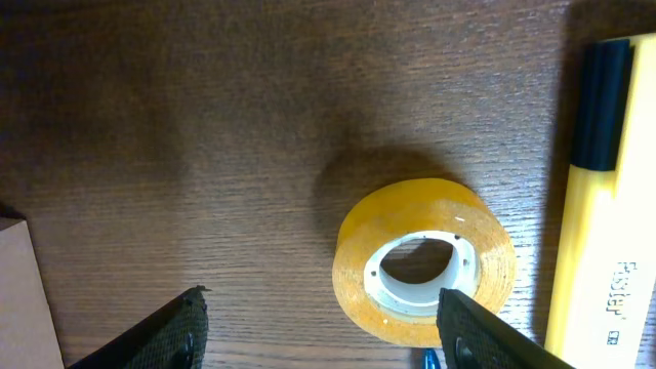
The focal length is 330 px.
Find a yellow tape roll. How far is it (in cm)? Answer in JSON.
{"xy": [420, 208], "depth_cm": 9.6}
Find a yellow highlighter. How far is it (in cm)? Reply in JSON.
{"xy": [605, 278], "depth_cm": 10.1}
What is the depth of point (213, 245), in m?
0.132
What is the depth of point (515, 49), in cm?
9.5
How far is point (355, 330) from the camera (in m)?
0.138
